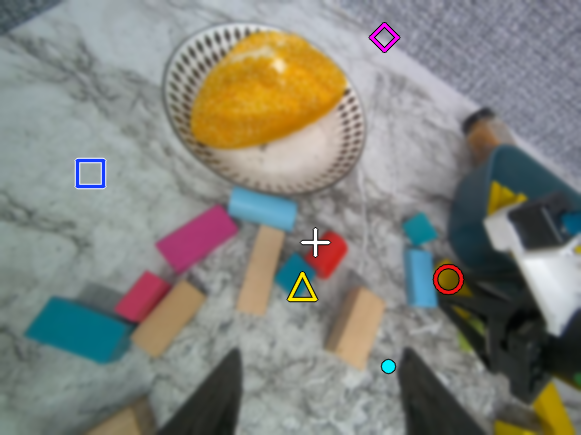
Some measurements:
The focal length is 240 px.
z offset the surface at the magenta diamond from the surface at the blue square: 186 millimetres
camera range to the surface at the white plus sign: 252 millimetres
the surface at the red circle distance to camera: 254 millimetres
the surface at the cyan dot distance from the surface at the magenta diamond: 480 millimetres
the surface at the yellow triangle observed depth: 219 millimetres
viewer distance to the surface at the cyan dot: 224 millimetres
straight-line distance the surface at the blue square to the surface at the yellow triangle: 206 millimetres
